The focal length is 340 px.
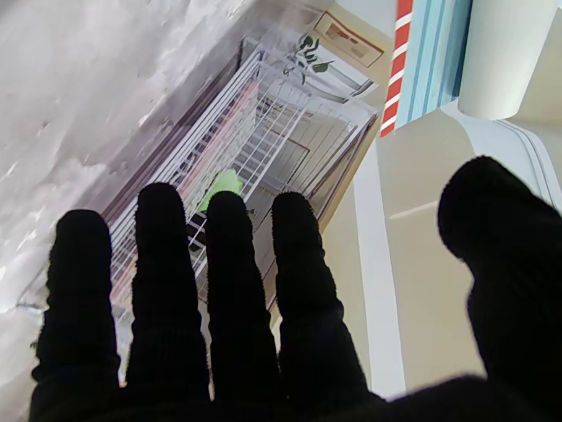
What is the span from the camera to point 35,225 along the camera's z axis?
8.72 inches

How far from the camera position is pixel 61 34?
0.159 m

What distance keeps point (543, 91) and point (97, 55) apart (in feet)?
3.117

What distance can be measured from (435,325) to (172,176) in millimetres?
481

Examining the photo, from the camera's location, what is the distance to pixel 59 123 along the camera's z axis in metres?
0.191

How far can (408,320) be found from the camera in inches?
22.07

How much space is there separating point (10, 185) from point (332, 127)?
22.74 inches

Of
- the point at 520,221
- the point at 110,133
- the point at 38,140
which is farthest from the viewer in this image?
the point at 110,133

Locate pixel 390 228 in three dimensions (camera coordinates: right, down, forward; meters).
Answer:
(0.193, 0.030, 0.613)

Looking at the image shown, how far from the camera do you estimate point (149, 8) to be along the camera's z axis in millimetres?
209

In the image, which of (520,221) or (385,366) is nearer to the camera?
(520,221)

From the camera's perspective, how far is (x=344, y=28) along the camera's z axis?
808 mm

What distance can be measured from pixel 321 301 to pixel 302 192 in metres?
0.523

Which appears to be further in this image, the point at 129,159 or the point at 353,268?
the point at 353,268

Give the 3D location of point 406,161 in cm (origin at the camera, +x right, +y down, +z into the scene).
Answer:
(23.9, -9.5, 66.2)

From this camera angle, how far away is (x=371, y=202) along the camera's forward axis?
0.627m

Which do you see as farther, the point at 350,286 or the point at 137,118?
the point at 350,286

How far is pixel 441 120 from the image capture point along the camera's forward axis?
70.2 centimetres

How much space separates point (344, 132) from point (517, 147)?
348 mm

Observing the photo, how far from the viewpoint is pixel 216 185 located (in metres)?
0.387

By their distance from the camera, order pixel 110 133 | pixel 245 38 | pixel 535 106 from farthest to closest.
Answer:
pixel 535 106, pixel 245 38, pixel 110 133

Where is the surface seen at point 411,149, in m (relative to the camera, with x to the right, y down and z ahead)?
(0.252, -0.119, 0.672)

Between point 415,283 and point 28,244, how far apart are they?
547 millimetres
